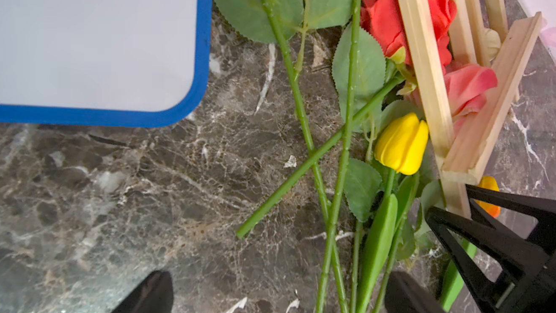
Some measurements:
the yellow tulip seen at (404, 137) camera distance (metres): 0.215
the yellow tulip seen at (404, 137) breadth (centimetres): 3.4
